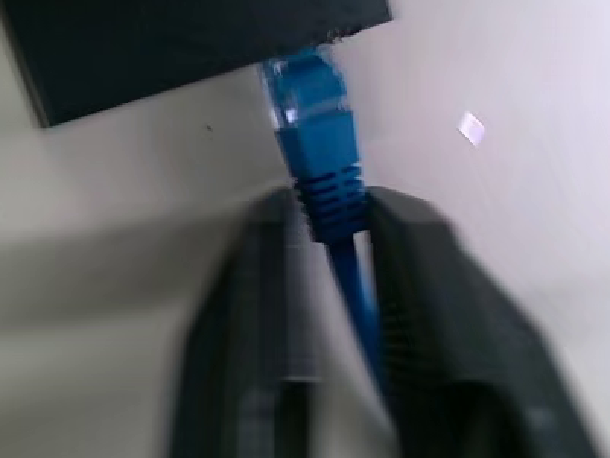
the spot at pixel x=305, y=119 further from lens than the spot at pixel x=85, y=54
yes
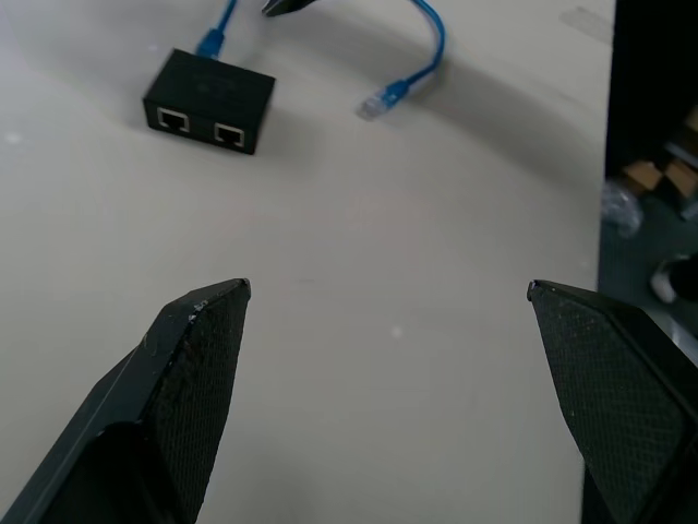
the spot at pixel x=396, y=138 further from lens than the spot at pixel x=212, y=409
yes
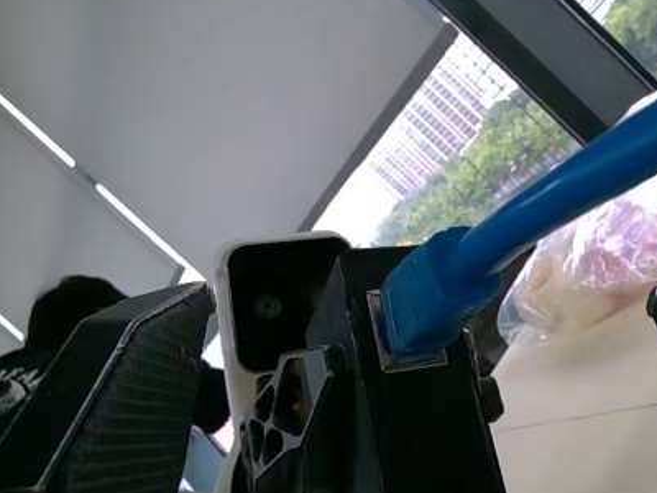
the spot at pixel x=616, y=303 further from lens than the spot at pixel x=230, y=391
yes
